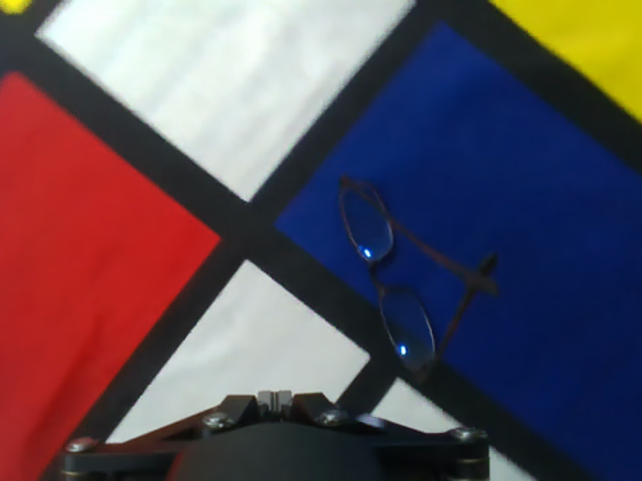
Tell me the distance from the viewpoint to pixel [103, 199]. 0.367 m.
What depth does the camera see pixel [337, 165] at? 0.367 m.
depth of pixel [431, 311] 0.370 m.
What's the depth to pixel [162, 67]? 0.366 m.
